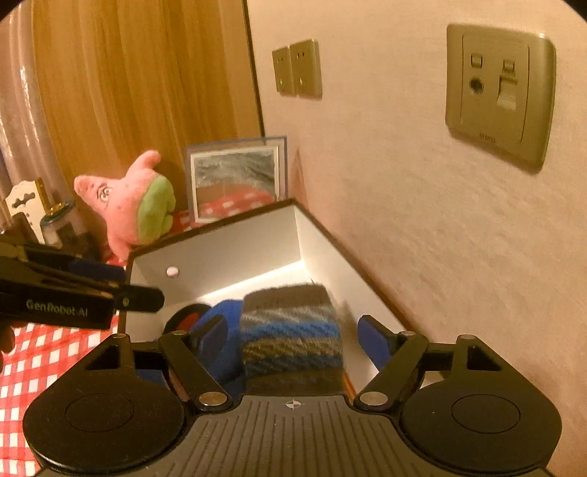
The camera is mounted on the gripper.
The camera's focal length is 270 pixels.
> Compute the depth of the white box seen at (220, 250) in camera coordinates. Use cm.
37.5
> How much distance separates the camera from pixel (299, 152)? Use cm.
47.4
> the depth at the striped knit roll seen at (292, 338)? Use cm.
23.5
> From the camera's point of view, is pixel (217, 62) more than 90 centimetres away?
No.
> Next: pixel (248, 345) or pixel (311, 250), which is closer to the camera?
pixel (248, 345)
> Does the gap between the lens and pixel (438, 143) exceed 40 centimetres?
No.
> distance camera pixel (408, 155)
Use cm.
22.7
